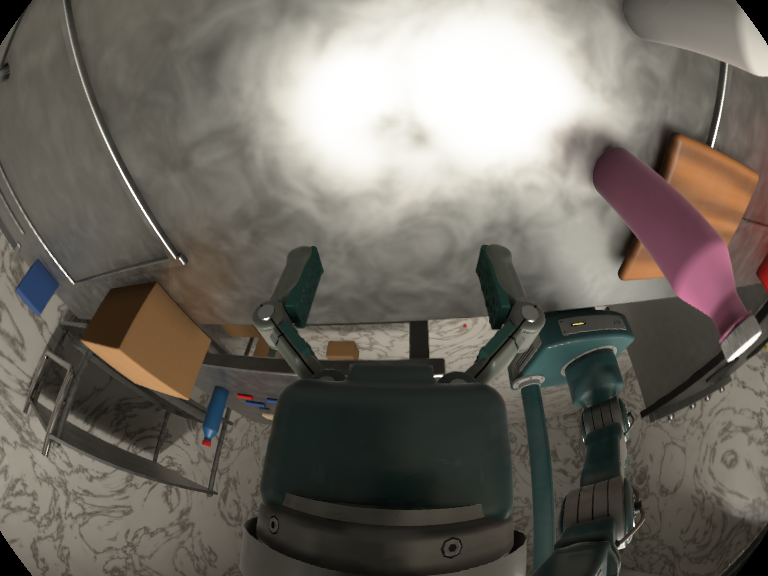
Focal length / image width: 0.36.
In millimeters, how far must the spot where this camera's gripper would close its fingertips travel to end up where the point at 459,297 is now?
236

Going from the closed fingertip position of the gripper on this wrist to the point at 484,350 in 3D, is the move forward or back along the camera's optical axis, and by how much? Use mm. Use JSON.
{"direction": "back", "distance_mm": 42}

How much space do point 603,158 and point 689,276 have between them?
5.29 inches

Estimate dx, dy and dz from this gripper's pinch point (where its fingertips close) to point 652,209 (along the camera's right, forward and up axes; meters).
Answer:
(0.185, 0.003, 0.042)

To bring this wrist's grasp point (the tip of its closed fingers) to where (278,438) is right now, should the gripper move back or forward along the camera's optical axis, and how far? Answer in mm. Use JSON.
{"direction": "back", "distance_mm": 68}

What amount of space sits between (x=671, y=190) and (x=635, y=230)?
1.84 inches

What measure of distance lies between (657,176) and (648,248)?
61 millimetres

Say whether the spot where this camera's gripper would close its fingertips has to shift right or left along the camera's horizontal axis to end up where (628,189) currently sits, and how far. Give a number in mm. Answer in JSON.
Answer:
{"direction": "right", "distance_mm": 186}

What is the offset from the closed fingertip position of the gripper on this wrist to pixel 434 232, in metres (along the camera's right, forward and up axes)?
(0.044, 0.146, 0.041)

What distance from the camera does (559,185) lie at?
20.9 centimetres

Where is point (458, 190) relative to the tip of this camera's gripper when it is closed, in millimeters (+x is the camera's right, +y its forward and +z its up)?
(60, 109, 73)

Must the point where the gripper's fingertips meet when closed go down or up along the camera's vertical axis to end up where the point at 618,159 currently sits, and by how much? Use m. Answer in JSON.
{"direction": "up", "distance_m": 0.096}

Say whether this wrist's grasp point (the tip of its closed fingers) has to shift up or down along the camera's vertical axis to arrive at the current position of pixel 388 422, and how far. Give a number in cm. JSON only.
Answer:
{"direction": "down", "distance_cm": 4.2}

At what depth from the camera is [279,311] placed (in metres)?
0.09

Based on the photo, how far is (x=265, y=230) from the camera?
0.898ft

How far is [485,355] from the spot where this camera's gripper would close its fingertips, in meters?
0.06

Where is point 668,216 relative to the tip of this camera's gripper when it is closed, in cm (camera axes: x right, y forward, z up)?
(18.6, -1.1, 3.4)

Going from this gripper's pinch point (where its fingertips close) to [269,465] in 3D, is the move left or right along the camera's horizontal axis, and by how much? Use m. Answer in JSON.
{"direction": "left", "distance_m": 0.031}

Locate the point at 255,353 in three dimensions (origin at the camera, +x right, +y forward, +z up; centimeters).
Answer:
(-107.1, 206.8, -54.6)

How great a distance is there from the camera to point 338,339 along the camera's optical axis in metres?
2.13
